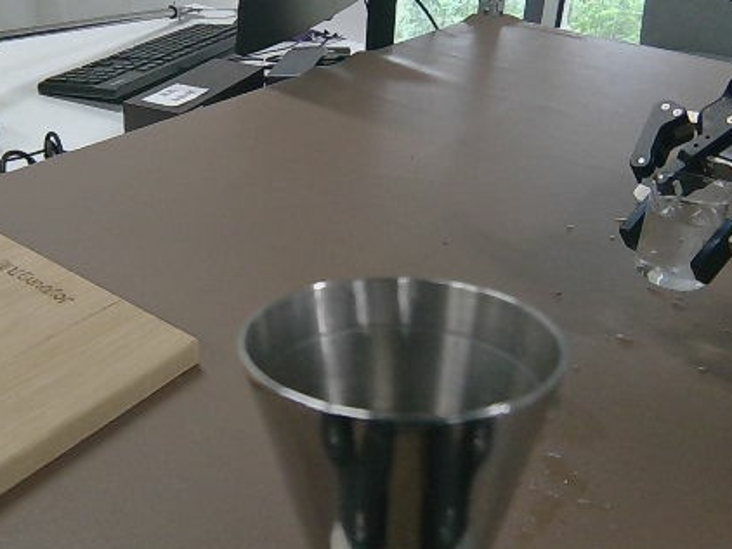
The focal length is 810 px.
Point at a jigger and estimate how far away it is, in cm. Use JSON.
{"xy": [403, 388], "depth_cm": 22.3}
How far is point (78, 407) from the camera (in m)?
0.400
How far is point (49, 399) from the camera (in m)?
0.404
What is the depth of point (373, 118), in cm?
87.0
